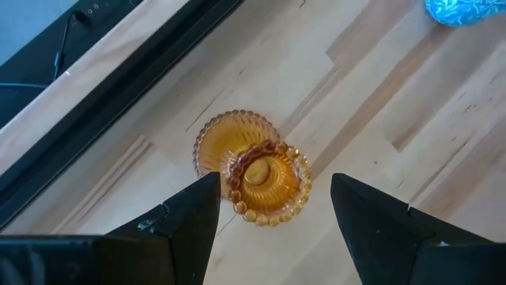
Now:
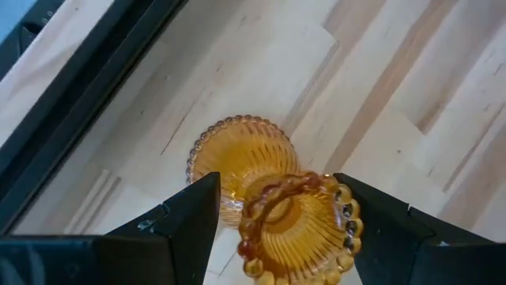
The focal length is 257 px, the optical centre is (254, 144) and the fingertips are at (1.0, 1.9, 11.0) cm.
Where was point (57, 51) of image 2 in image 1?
[127, 40]
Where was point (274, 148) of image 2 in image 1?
[265, 136]
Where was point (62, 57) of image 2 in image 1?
[129, 45]
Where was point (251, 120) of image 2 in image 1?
[252, 115]
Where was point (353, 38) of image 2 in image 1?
[350, 65]
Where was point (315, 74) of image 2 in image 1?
[315, 89]
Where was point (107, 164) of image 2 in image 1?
[144, 131]
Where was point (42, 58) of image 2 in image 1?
[115, 44]
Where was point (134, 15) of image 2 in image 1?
[187, 24]
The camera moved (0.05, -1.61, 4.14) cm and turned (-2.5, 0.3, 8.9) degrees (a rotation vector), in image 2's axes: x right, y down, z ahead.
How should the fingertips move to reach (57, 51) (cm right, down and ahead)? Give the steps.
Match in image 1: (127, 40)
Lens distortion: small
Without the rotation = (127, 40) rotated by (2.5, -0.3, -8.9) degrees = (107, 48)
Parallax in x = 107 - 57 = 50 px
Pixels from centre = 107 - 254 = -147 px
Depth = (focal length * move right - pixels from centre * move ahead) / parallax = (257 * 0.05 - (-147) * 4.14) / 50 = (12.85 - (-608.58)) / 50 = 621.43 / 50 = 12.4 cm
Right of the camera ~ -9.7 cm
Down from the camera ~ -4.6 cm
Offset = (right, down, depth) - fingertips = (-9.7, -4.6, 12.4) - (1.0, 1.9, 11.0) = (-10.7, -6.5, 1.4) cm
Is that point where the fingertips would close? no
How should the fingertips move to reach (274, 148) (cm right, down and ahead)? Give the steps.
Match in image 1: (265, 136)
Lens distortion: small
Without the rotation = (265, 136) rotated by (2.5, -0.3, -8.9) degrees = (261, 123)
Parallax in y = 123 - 148 = -25 px
Pixels from centre = 123 - 144 = -21 px
Depth = (focal length * move down - pixels from centre * move ahead) / parallax = (257 * (-1.61) - (-21) * 4.14) / (-25) = (-413.77 - (-86.94)) / (-25) = -326.83 / (-25) = 13.1 cm
Right of the camera = (x - centre x) * depth / focal length = (274 - 254) * 13.1 / 257 = 1.0 cm
Down from the camera = (y - centre y) * depth / focal length = (148 - 144) * 13.1 / 257 = 0.2 cm
Offset = (right, down, depth) - fingertips = (1.0, 0.2, 13.1) - (1.0, 1.9, 11.0) = (0.0, -1.7, 2.1) cm
Is that point where the fingertips would close? no
